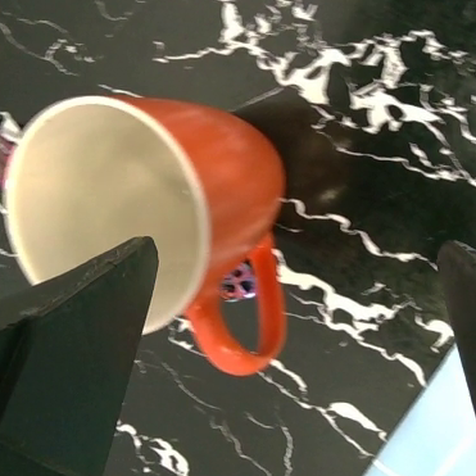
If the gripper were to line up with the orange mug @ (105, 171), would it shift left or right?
left
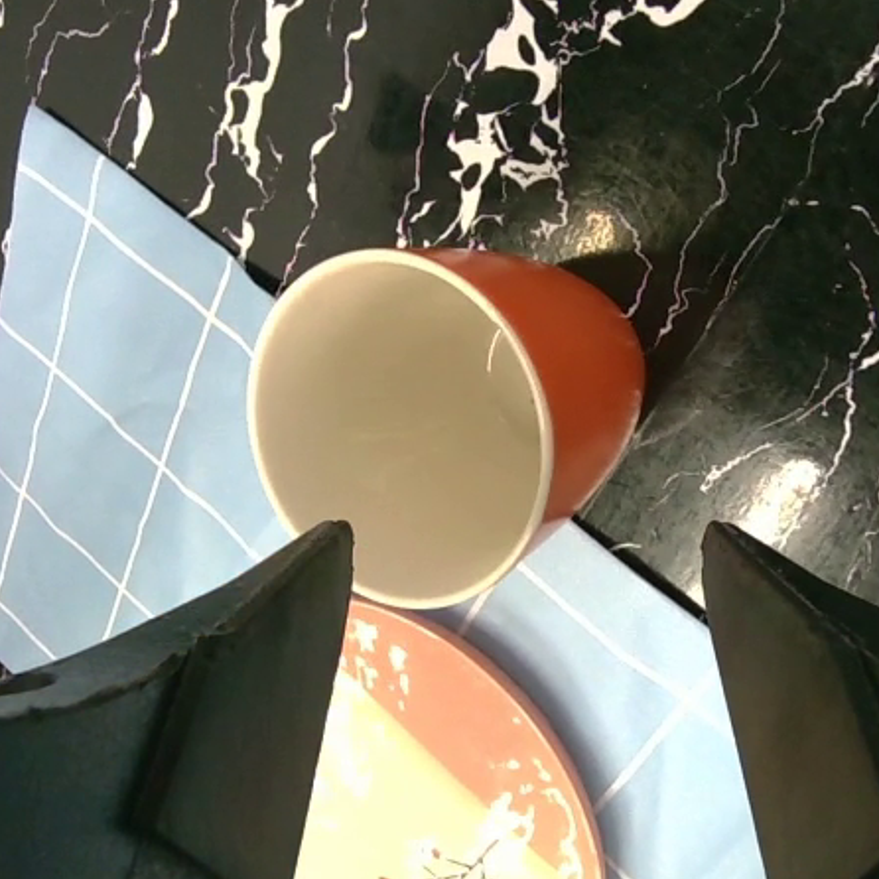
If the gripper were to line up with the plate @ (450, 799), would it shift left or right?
left
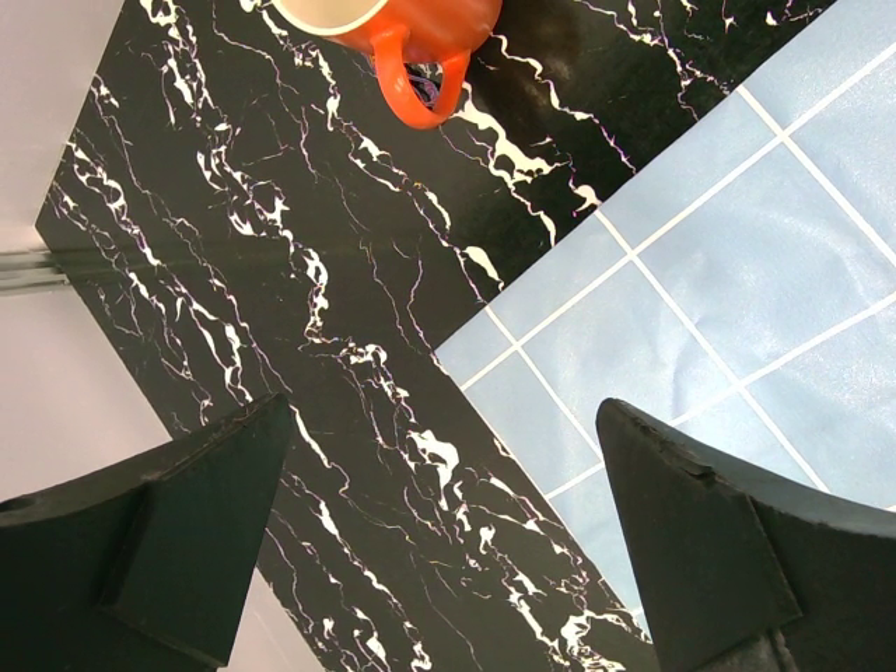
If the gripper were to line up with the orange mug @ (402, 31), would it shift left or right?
left
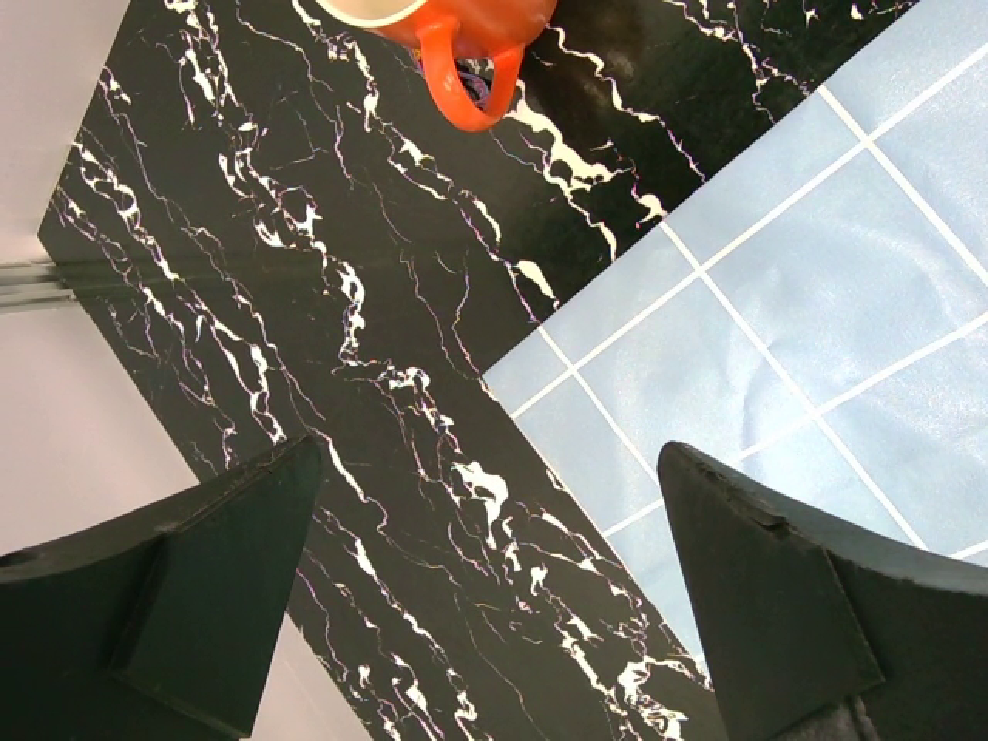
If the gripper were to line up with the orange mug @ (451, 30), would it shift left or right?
left
